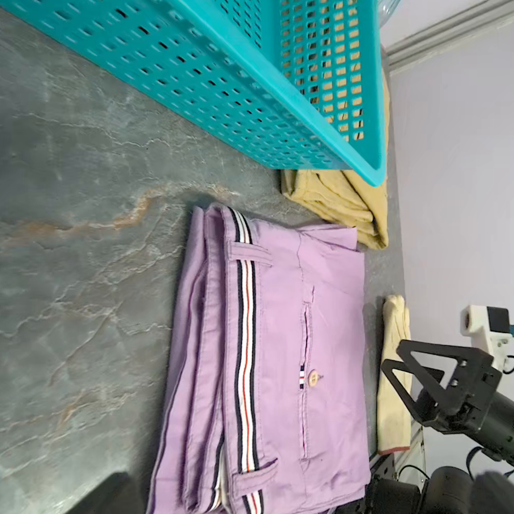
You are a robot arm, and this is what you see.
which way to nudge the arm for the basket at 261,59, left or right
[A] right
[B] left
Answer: [B] left
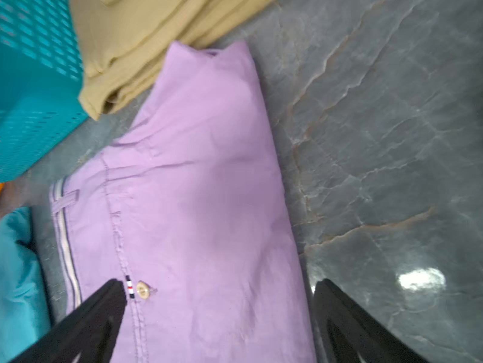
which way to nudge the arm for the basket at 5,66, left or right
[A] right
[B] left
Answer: [B] left
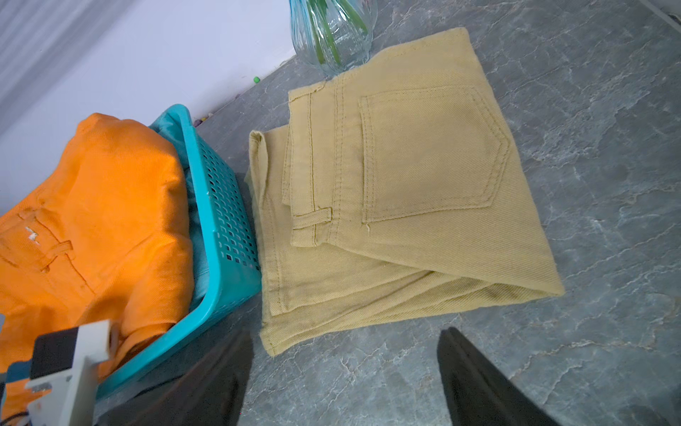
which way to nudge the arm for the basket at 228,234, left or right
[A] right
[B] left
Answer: [B] left
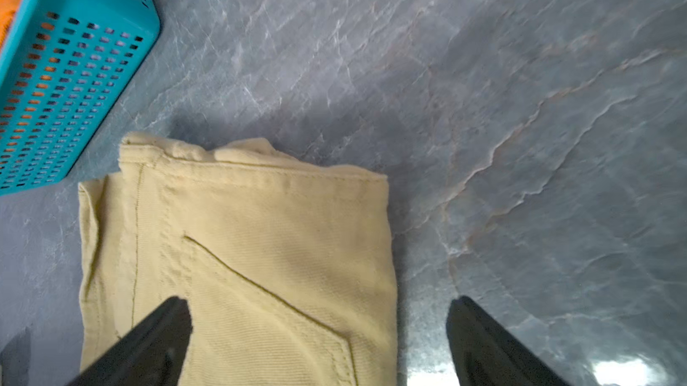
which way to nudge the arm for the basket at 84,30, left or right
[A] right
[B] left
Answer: [B] left
